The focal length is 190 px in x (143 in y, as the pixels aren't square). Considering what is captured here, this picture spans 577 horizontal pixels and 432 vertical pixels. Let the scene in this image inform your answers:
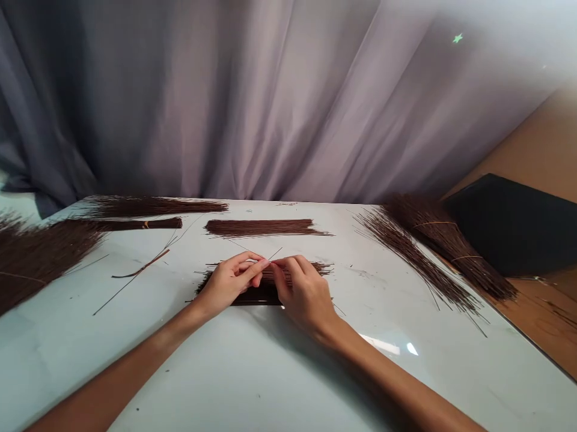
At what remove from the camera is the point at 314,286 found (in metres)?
0.271

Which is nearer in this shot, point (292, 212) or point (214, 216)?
point (214, 216)

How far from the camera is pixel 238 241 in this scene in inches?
17.41

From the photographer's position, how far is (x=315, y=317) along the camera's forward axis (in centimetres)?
26.2

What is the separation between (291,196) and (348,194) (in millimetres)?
219

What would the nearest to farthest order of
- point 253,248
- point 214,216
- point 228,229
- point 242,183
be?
point 253,248
point 228,229
point 214,216
point 242,183

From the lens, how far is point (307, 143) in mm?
527

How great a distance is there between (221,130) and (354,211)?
505 millimetres

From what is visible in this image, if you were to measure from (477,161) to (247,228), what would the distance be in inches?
26.73

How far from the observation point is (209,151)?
1.613 feet

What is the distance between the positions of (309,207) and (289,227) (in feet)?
0.564

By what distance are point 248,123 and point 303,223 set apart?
0.372m

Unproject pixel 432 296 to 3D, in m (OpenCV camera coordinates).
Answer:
(0.269, 0.202, 0.402)

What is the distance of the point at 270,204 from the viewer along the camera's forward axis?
0.639m

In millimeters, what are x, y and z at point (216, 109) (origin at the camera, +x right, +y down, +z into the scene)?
(-167, -327, 407)

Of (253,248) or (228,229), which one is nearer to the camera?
(253,248)

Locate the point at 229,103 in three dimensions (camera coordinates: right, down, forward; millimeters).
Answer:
(-132, -332, 393)

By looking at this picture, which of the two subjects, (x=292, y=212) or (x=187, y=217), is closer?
(x=187, y=217)

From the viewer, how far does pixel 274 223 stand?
0.526 metres

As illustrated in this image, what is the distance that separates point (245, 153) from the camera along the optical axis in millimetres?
497

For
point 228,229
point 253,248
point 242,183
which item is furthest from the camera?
point 242,183

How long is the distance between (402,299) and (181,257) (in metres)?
0.452

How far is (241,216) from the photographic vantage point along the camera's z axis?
1.798 feet
